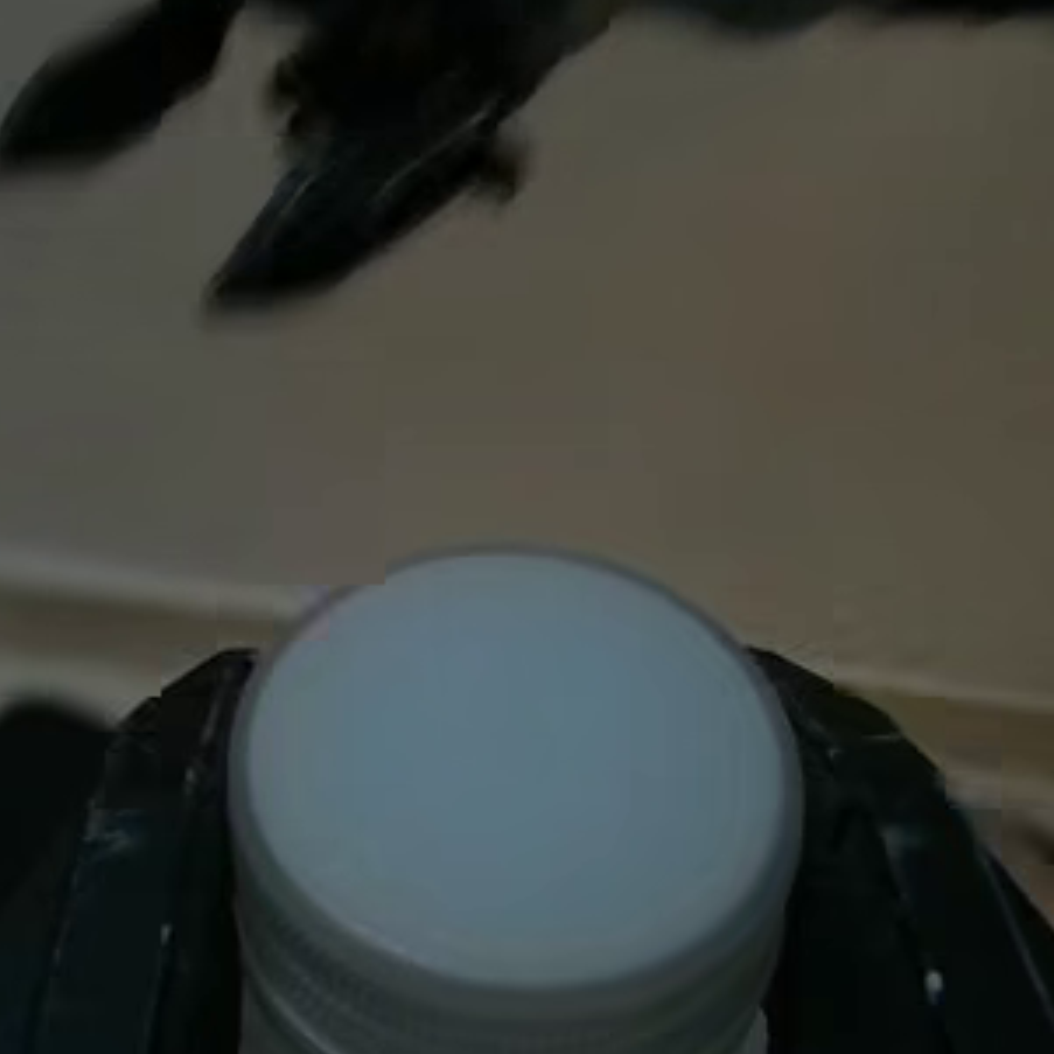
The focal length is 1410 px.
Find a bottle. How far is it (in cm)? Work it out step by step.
Pixel: (512, 775)
Edges: (245, 957), (770, 966)
Span in pixels = √((770 - 245)² + (966 - 957)²) = 525 px
Real span ≈ 3.0 cm
Distance = focal length × real span / span in pixels = 1410 × 3.0 / 525 = 8.1 cm
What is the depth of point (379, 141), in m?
0.329
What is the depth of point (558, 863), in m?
0.078
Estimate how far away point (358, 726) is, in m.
0.085
